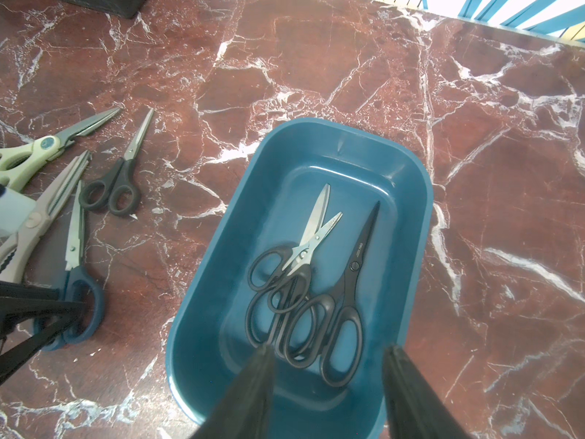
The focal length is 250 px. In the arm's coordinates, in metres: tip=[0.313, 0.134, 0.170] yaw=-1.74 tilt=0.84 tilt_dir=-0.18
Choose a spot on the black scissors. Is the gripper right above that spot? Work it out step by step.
Black scissors: at (327, 331)
Spot straight below the gripper: (324, 336)
Error right in the picture ≈ 0.002 m
Error up in the picture ≈ 0.004 m
Picture right, in the arm's axes = (cos(yaw), sin(yaw)) = (cos(-1.74), sin(-1.74)) = (-0.168, -0.986)
Picture up, in the arm's axes = (-sin(yaw), cos(yaw)) = (0.986, -0.168)
Move = error right · picture right + error up · picture up = 0.002 · (-0.168, -0.986) + 0.004 · (0.986, -0.168) = (0.004, -0.003) m
Goal = tip + move = (0.313, 0.134) + (0.004, -0.003) = (0.317, 0.131) m
Length of the move = √(0.004² + (-0.003)²) = 0.005 m
Lined up (within 0.02 m)? 0.005 < 0.02, so yes
